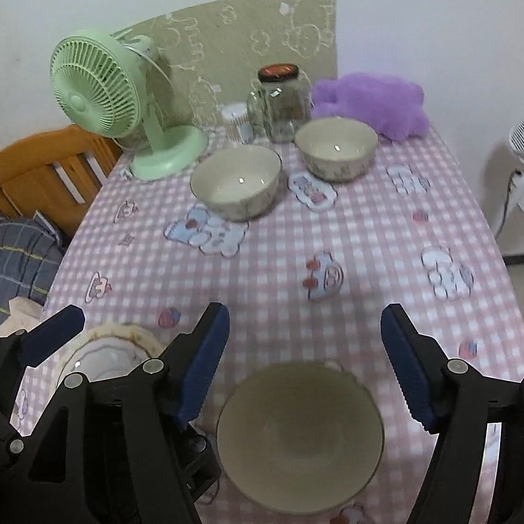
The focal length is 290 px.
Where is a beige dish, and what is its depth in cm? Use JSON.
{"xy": [336, 146], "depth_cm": 45.8}
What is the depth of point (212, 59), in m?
0.488
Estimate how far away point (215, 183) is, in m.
0.406
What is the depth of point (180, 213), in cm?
43.5
